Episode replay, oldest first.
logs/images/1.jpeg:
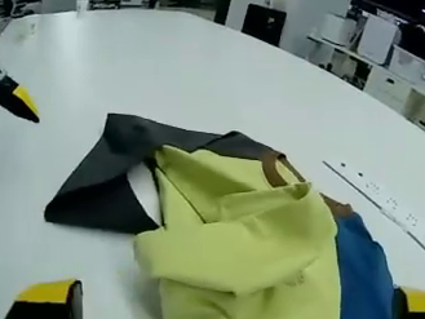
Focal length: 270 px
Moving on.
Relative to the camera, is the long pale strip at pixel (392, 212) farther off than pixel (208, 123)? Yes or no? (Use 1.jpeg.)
no
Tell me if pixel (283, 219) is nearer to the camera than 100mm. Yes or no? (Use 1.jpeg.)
no
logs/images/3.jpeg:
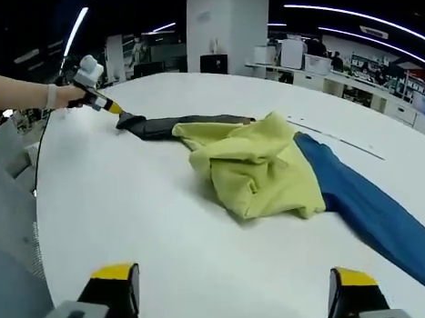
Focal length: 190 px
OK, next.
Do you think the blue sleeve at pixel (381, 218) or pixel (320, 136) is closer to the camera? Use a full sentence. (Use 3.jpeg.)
Comparing the blue sleeve at pixel (381, 218) and pixel (320, 136), the smaller distance from the camera belongs to the blue sleeve at pixel (381, 218).
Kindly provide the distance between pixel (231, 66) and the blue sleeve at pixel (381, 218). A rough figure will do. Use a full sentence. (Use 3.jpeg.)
The 3D distance between pixel (231, 66) and the blue sleeve at pixel (381, 218) comes to 2752mm.
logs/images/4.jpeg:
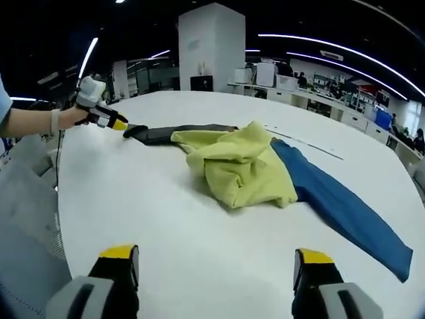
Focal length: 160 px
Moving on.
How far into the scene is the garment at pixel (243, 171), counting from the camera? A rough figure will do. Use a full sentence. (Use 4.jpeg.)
From where the picture was taken, the garment at pixel (243, 171) is about 225mm away.
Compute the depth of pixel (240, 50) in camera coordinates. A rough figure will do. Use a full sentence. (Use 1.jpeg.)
Along the camera's viewing axis, pixel (240, 50) is 878mm out.
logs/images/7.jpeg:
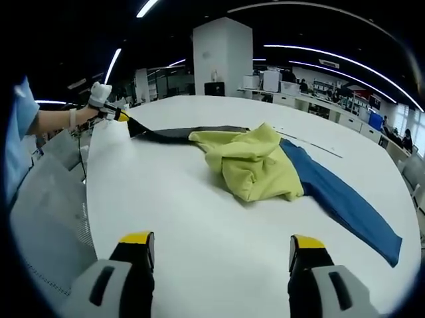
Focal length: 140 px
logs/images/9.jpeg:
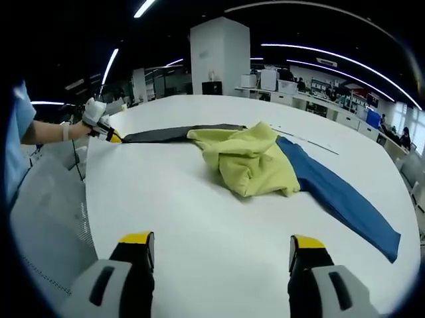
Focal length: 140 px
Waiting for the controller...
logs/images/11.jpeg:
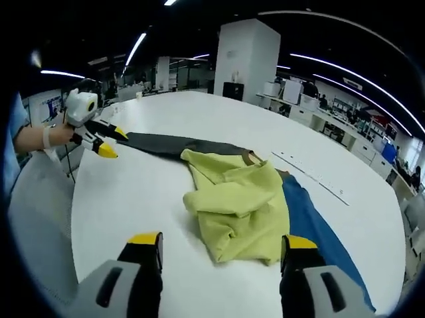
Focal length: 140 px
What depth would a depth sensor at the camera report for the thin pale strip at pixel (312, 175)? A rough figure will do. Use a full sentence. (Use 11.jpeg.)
The image puts the thin pale strip at pixel (312, 175) at a depth of 336mm.
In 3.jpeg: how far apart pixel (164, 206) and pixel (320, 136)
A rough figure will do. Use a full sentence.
distance from pixel (164, 206) to pixel (320, 136) is roughly 353mm
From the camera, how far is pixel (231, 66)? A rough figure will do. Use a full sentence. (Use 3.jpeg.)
The distance between the lens and pixel (231, 66) is 2528mm.
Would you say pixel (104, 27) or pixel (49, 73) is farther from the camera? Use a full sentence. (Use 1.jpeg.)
Depth comparison of pixel (104, 27) and pixel (49, 73): the farther is pixel (104, 27).
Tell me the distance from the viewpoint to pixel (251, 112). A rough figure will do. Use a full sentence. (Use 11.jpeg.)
Seen from the camera, pixel (251, 112) lies at a depth of 783mm.
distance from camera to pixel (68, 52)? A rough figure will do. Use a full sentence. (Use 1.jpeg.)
Along the camera's viewing axis, pixel (68, 52) is 625mm out.
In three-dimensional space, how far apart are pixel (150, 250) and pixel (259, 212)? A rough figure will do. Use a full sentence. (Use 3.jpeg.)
The estimated distance from pixel (259, 212) to pixel (150, 250) is 123mm.
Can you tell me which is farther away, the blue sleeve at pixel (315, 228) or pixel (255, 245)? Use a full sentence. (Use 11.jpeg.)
Seen from the camera, of the blue sleeve at pixel (315, 228) and pixel (255, 245) the further one is the blue sleeve at pixel (315, 228).
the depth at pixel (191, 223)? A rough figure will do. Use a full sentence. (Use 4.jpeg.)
The distance between the lens and pixel (191, 223) is 185mm.
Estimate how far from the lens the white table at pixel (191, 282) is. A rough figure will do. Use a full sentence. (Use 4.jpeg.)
The distance from the camera to the white table at pixel (191, 282) is 119mm.
